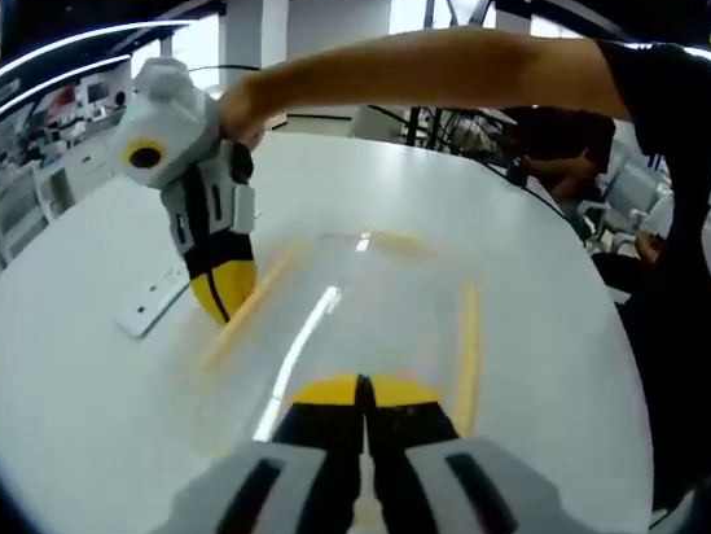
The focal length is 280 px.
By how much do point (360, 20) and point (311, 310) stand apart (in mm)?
5150

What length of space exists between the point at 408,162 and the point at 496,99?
0.443 metres

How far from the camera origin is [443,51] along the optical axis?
158mm

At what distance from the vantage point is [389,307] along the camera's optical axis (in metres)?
0.273

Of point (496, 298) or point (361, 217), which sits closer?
point (496, 298)

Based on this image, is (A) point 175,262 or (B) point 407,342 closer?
(B) point 407,342

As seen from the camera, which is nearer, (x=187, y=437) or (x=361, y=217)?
(x=187, y=437)

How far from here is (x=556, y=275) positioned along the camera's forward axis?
0.320m

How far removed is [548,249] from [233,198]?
451mm

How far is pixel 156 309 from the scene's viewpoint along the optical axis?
24.0 cm

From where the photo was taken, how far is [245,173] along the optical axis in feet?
0.602

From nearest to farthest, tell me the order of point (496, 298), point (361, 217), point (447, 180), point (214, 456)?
point (214, 456)
point (496, 298)
point (361, 217)
point (447, 180)

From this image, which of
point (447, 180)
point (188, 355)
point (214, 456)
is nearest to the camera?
point (214, 456)

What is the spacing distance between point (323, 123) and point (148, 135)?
4746 millimetres

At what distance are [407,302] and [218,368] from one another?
0.195 metres

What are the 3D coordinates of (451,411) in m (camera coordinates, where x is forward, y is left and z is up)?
(0.188, -0.076, -0.117)

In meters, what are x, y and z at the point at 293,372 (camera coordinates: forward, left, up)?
(0.212, 0.052, -0.088)

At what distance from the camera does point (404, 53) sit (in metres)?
0.166

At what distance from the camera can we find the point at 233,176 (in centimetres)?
17.1

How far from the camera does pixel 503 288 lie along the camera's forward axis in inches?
11.74

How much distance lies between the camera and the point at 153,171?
14.9 centimetres

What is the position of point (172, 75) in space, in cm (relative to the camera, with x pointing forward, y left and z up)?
(11.3, 12.0, 12.0)

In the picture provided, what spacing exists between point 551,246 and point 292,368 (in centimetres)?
43.2
